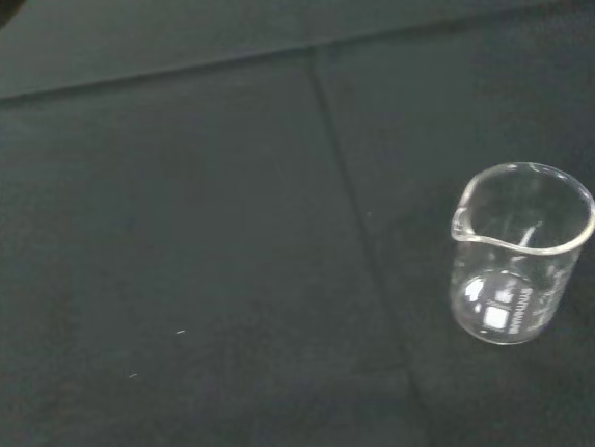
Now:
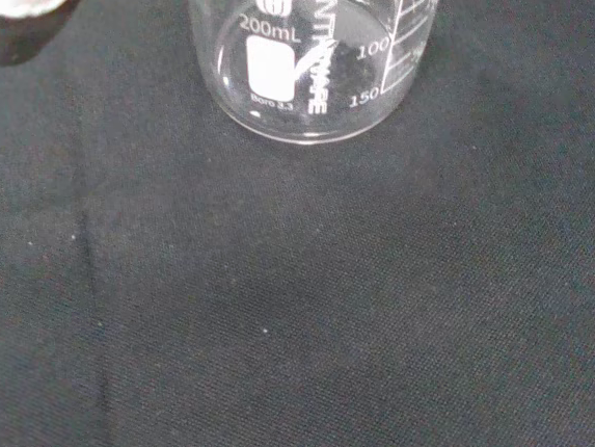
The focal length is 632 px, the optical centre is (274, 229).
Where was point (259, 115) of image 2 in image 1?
[486, 332]
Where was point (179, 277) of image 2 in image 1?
[457, 402]
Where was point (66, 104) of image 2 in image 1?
[394, 323]
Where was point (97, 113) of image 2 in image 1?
[408, 327]
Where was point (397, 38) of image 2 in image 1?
[549, 308]
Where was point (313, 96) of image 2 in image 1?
[512, 327]
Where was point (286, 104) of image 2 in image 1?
[499, 329]
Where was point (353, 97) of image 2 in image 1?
[528, 327]
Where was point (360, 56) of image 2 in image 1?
[533, 314]
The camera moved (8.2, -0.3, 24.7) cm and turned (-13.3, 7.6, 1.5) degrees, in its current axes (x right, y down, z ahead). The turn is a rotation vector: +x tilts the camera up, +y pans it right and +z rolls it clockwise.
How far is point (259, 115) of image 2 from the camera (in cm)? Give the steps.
Same point in image 1: (486, 332)
Lens distortion: small
With the camera's turn undone = (486, 332) rotated by (13.3, -7.6, -1.5) degrees = (395, 179)
Disparity in x = 395 - 259 = 136 px
Pixels from centre = 395 - 274 = 121 px
Depth = (focal length * move right - pixels from centre * move ahead) / disparity = (632 * 8.2 - 121 * 24.7) / 136 = (5182.4 - 2988.7) / 136 = 2193.7 / 136 = 16.1 cm
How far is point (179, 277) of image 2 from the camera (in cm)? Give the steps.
Same point in image 1: (457, 402)
Lens distortion: small
With the camera's turn undone = (457, 402) rotated by (13.3, -7.6, -1.5) degrees = (366, 245)
Disparity in x = 366 - 179 = 187 px
Pixels from centre = 366 - 274 = 92 px
Depth = (focal length * move right - pixels from centre * move ahead) / disparity = (632 * 8.2 - 92 * 24.7) / 187 = (5182.4 - 2272.4) / 187 = 2910 / 187 = 15.6 cm
